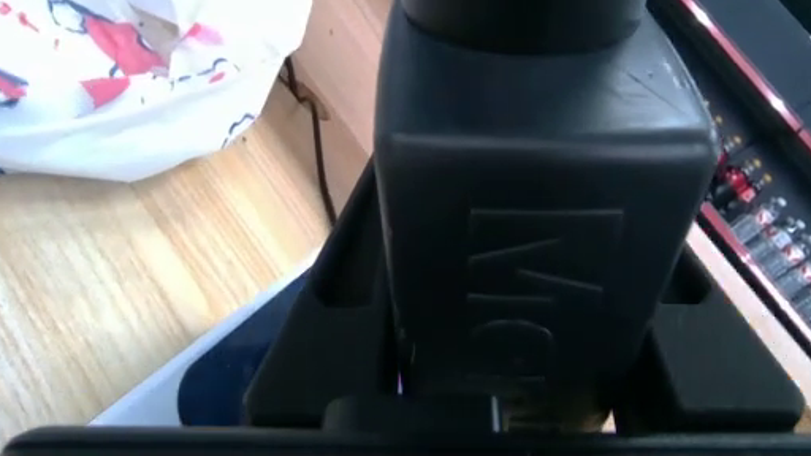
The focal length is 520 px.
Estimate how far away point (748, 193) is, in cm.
181.1
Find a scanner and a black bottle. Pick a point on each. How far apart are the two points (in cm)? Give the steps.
Scanner: pixel (512, 315), depth: about 6.8 cm
Black bottle: pixel (547, 141), depth: about 5.3 cm
Gap in the image plane: about 2.2 cm
Depth gap = 6.8 - 5.3 = 1.5 cm
Total distance = sqrt(gap in the image plane^2 + depth gap^2) = sqrt(2.2^2 + 1.5^2) = 2.7 cm
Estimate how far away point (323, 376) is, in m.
0.068
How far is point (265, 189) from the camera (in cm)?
29.9
